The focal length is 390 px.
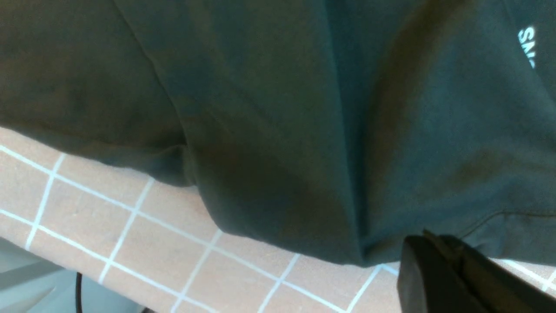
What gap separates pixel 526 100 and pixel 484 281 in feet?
0.531

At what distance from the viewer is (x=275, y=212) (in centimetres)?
22.1

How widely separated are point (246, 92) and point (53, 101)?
0.341 feet

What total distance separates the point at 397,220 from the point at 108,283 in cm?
17.7

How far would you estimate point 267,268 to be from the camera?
24.1 cm

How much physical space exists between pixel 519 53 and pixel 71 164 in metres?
0.250

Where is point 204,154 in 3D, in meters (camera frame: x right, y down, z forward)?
(-0.045, -0.005, 0.216)

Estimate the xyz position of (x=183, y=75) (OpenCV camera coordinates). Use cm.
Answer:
(-5.4, -4.7, 20.9)

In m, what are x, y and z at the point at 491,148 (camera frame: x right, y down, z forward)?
(0.113, -0.008, 0.218)

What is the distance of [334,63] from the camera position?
0.207m

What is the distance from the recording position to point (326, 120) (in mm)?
212

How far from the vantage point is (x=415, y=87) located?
0.688 feet

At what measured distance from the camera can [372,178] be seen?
0.220 meters

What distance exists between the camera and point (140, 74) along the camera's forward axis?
21.0 cm

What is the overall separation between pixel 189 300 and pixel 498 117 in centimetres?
20.9

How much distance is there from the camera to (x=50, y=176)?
0.226 m

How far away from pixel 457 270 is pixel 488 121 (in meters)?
0.148

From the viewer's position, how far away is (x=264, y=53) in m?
0.206
